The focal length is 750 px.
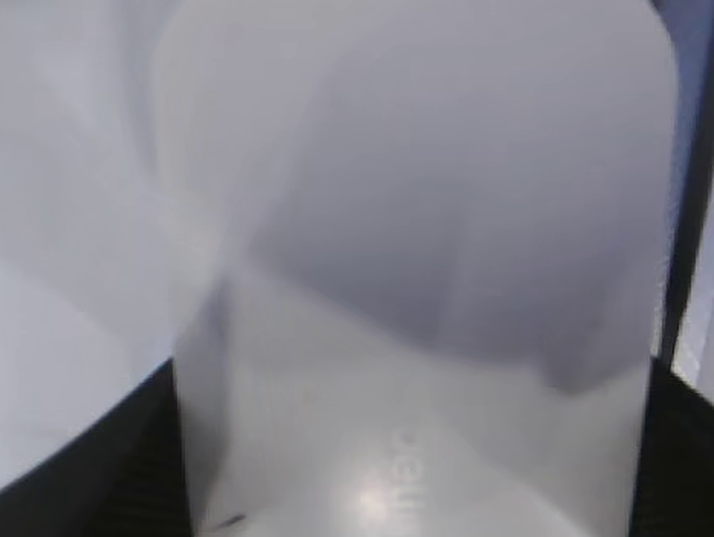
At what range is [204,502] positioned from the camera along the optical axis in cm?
10.6

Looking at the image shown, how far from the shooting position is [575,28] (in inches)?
3.27

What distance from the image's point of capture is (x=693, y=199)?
0.122 m

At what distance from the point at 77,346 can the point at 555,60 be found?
101mm

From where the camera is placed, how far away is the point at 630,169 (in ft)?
0.287

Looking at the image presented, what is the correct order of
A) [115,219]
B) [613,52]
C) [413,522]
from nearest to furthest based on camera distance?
[613,52] → [413,522] → [115,219]

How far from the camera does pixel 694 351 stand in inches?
5.60

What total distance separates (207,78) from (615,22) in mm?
47

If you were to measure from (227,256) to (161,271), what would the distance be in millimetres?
43

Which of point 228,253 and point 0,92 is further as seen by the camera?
point 0,92

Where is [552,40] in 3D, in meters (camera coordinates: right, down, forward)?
(0.022, -0.026, 0.084)

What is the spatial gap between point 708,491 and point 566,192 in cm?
3.7

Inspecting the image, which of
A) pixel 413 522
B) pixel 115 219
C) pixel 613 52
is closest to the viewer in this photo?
pixel 613 52

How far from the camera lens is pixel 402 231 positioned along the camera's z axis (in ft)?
0.300

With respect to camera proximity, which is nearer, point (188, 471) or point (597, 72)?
point (597, 72)

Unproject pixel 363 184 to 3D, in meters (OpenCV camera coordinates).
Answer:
(0.001, -0.010, 0.090)

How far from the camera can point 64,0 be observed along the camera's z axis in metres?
0.114

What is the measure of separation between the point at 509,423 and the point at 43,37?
89 millimetres

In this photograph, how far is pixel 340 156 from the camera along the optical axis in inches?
3.52

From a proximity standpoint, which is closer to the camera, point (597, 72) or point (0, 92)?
point (597, 72)

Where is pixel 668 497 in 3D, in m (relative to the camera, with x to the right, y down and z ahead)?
(0.038, 0.028, 0.090)

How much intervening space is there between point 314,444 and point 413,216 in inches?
1.33

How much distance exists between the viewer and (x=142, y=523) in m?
0.090
